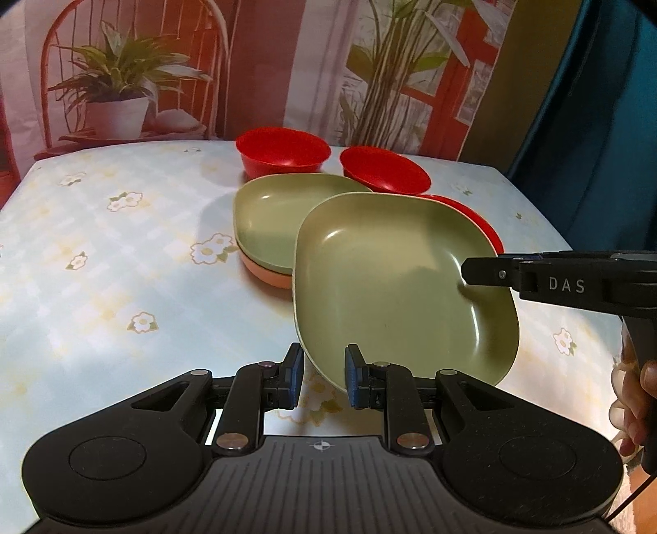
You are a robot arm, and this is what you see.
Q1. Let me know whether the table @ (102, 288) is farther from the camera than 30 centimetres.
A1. No

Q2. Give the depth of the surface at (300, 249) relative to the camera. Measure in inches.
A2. 7.5 inches

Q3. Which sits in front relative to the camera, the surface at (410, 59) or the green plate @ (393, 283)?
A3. The green plate @ (393, 283)

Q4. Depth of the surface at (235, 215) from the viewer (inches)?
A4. 10.3 inches

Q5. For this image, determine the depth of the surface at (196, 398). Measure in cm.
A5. 7.6 centimetres

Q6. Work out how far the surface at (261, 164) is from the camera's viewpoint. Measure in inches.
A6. 12.3 inches

